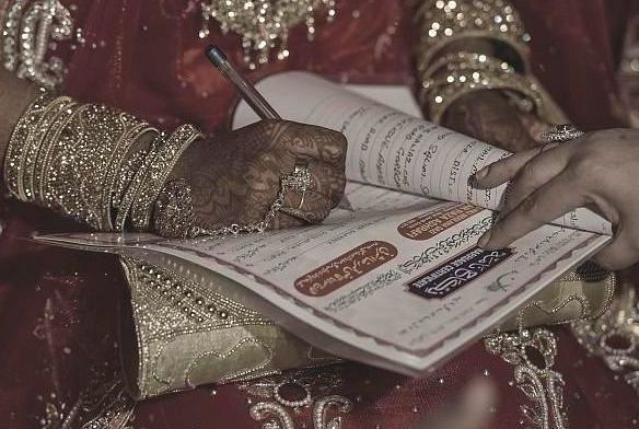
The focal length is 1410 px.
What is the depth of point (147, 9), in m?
0.846
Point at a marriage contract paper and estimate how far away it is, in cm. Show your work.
Position in the image: (381, 244)
Edges: (44, 240), (604, 244)
Size in the image = sqrt((604 - 44)**2 + (244 - 240)**2) = 560 px
Real size ~ 27.2 cm
Depth = focal length * real size / size in the image = 1410 * 27.2 / 560 = 68.5 cm
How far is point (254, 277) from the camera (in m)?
0.661
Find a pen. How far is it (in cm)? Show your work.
Position in the image: (251, 93)
Edges: (207, 47), (351, 209)
Size in the image = sqrt((351 - 207)**2 + (209 - 47)**2) = 217 px
Real size ~ 11.7 cm
Depth = focal length * real size / size in the image = 1410 * 11.7 / 217 = 76.0 cm
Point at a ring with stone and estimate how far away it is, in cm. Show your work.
Position in the image: (298, 181)
Edges: (298, 208), (300, 162)
Size in the image = sqrt((300 - 298)**2 + (208 - 162)**2) = 46 px
Real size ~ 2.4 cm
Depth = focal length * real size / size in the image = 1410 * 2.4 / 46 = 73.6 cm
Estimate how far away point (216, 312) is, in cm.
68.2
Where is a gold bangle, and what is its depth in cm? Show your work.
Position in the image: (474, 80)
Edges: (422, 82), (539, 87)
Size in the image = sqrt((539 - 422)**2 + (87 - 82)**2) = 117 px
Real size ~ 7.5 cm
Depth = focal length * real size / size in the image = 1410 * 7.5 / 117 = 90.4 cm
